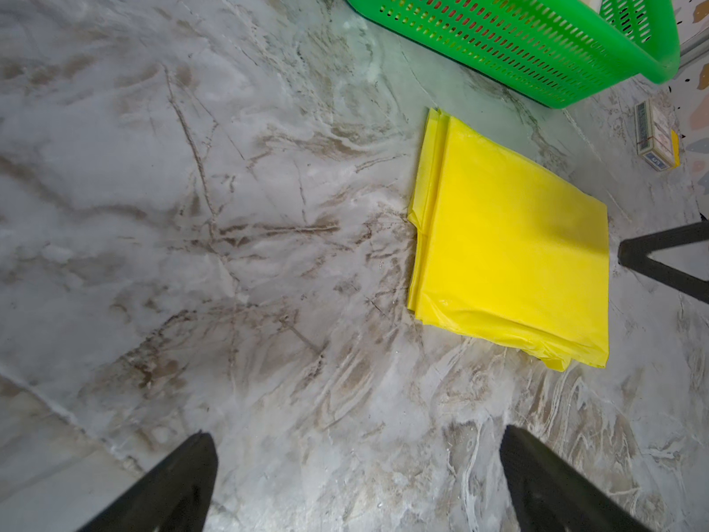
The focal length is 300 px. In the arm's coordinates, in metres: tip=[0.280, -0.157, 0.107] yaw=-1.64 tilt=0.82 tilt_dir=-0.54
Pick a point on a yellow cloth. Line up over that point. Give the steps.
Yellow cloth: pixel (510, 278)
Spot straight below the gripper: (290, 401)
Gap right in the picture ≈ 0.179 m
Gap up in the picture ≈ 0.084 m
Picture right, in the arm's axes = (cos(yaw), sin(yaw)) = (cos(-1.64), sin(-1.64)) = (-0.069, -0.998)
Picture up, in the arm's axes = (-sin(yaw), cos(yaw)) = (0.998, -0.069)
Move = gap right × picture right + gap up × picture up = 0.179 × (-0.069, -0.998) + 0.084 × (0.998, -0.069) = (0.071, -0.184) m
New position = tip + move = (0.280, -0.157) + (0.071, -0.184) = (0.351, -0.341) m
Distance to move = √(0.071² + (-0.184)²) = 0.197 m
Lined up to begin with (within 0.02 m)? 0.197 ≥ 0.02, so no
